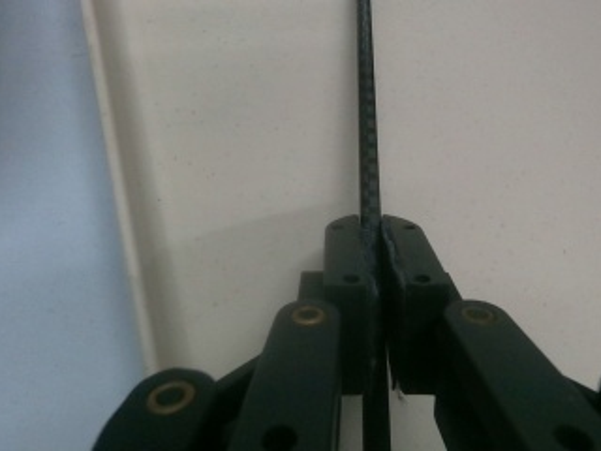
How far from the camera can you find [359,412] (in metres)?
0.087

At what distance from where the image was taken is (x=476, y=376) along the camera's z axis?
5.7 centimetres

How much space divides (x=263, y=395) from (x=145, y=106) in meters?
0.091

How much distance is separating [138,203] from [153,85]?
36 millimetres

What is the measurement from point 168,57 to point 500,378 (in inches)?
4.67

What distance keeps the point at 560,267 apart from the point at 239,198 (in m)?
0.106

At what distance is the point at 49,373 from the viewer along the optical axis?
0.307 feet

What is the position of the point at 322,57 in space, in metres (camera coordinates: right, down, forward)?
(0.007, -0.056, 0.134)

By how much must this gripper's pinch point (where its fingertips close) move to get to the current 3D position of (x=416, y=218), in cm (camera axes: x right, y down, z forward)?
(1.7, -1.0, 1.0)

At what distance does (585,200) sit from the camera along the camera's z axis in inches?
5.49

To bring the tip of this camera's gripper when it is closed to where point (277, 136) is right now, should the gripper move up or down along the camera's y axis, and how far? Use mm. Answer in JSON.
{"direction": "up", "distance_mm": 34}

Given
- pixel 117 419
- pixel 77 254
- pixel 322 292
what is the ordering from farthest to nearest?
pixel 77 254 → pixel 322 292 → pixel 117 419

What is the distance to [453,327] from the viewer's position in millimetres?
66

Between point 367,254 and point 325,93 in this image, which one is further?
point 325,93

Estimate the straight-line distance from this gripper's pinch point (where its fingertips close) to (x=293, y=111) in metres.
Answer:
0.049

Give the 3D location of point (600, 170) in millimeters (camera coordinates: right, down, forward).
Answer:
(114, -21, 145)

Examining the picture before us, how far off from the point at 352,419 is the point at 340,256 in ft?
0.119

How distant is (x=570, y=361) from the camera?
0.118 metres

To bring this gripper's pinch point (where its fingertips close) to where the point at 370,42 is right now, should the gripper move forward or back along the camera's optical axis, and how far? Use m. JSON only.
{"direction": "forward", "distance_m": 0.026}

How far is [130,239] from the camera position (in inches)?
4.16

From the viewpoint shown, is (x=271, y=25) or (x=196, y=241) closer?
(x=196, y=241)

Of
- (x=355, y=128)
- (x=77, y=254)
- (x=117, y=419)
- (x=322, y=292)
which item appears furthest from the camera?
(x=355, y=128)

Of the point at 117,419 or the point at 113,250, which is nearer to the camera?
the point at 117,419

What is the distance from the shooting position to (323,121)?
0.127 metres

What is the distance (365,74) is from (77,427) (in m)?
0.124

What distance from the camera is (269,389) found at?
0.055 metres

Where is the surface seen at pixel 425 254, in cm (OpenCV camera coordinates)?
(2.5, 0.6, 8.1)
